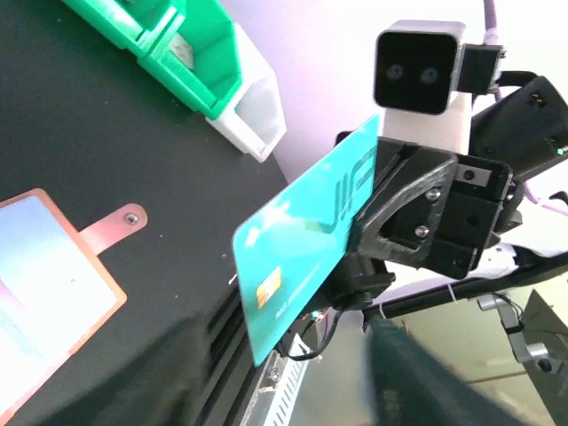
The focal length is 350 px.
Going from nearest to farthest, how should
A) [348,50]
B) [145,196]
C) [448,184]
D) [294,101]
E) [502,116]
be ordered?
[448,184] < [502,116] < [145,196] < [348,50] < [294,101]

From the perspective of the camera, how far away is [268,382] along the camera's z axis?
39.6 centimetres

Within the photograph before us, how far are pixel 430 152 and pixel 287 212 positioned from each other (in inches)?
4.80

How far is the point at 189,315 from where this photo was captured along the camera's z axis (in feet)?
1.09

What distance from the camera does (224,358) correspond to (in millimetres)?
353

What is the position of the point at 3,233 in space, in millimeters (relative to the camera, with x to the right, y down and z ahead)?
(-171, 11, 209)

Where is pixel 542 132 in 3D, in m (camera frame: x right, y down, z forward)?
(0.166, -0.054, 0.222)

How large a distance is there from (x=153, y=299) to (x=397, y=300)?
0.67 m

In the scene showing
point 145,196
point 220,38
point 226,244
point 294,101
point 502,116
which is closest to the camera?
point 502,116

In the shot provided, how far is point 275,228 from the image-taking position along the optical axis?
8.8cm

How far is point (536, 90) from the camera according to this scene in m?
0.23

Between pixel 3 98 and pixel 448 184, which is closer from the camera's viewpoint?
pixel 448 184

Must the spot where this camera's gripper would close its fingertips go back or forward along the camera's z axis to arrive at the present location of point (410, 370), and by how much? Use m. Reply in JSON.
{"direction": "back", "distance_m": 0.025}

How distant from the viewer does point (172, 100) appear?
1.464 ft

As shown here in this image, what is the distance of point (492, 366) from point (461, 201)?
4042 millimetres

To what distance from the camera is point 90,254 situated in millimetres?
258

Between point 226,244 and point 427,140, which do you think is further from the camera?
point 226,244

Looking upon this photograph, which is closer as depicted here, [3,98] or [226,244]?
[3,98]

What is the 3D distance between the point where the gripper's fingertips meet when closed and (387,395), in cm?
2.9

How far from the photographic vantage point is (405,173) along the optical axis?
16.6 centimetres

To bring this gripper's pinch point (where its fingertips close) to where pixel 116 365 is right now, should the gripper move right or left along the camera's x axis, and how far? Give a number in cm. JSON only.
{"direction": "left", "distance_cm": 12.2}

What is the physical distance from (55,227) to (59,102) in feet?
0.39

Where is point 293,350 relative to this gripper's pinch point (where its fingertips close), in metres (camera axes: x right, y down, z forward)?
(0.011, 0.151, 0.383)

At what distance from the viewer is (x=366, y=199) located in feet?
0.48

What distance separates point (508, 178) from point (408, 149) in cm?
5.5

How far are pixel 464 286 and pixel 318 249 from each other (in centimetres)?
75.2

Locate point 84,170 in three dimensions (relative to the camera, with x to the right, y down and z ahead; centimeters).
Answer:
(-16.6, -3.7, 28.7)
